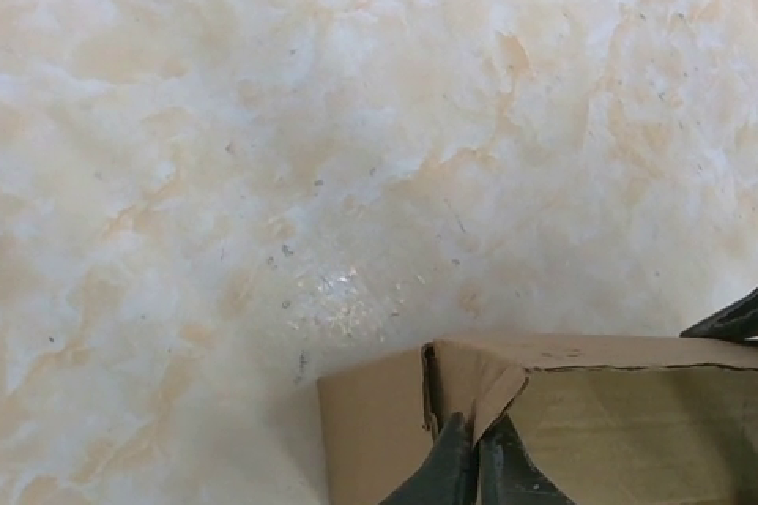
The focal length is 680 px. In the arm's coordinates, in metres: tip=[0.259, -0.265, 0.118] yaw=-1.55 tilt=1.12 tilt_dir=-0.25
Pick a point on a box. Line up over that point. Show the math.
Box: pixel (679, 428)
Where the gripper would land: (388, 435)
Gap right in the image ≈ 0.069 m
Gap up in the image ≈ 0.002 m
Image right, in the arm's axes = (cos(yaw), sin(yaw)) = (cos(-1.55), sin(-1.55)) = (0.021, -1.000)
Image up, in the arm's axes = (-sin(yaw), cos(yaw)) = (1.000, 0.021)
Move = gap right × image right + gap up × image up = 0.069 × (0.021, -1.000) + 0.002 × (1.000, 0.021) = (0.003, -0.069) m
Goal = tip + move = (0.259, -0.265) + (0.003, -0.069) = (0.262, -0.334) m
Distance to move = √(0.003² + (-0.069)²) = 0.069 m
Already lined up (within 0.02 m)? 0.069 ≥ 0.02, so no
